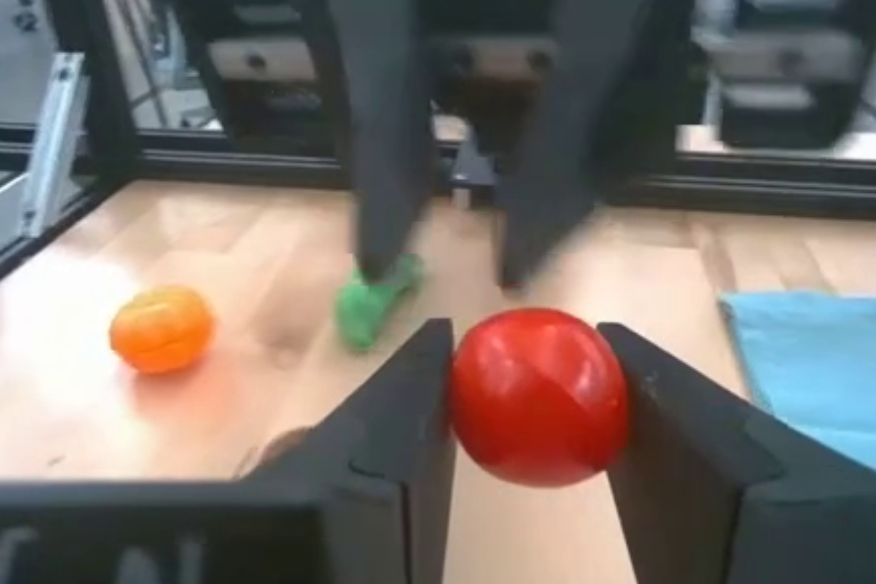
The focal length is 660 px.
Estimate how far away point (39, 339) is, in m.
0.38
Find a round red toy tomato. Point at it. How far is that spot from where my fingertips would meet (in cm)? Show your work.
Where the fingertips would meet: pixel (526, 368), depth: about 10.9 cm
Round red toy tomato: pixel (538, 395), depth: about 8.5 cm
Ahead = object depth - fingertip depth = 8.5 - 10.9 = -2.4 cm
Right of the fingertips: about -0.1 cm
Down from the fingertips: about 0.0 cm
Distance = sqrt(ahead^2 + right^2 + down^2) = sqrt((-2.4)^2 + (-0.1)^2 + 0.0^2) = 2.4 cm
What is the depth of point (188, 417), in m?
0.33
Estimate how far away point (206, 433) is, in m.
0.32
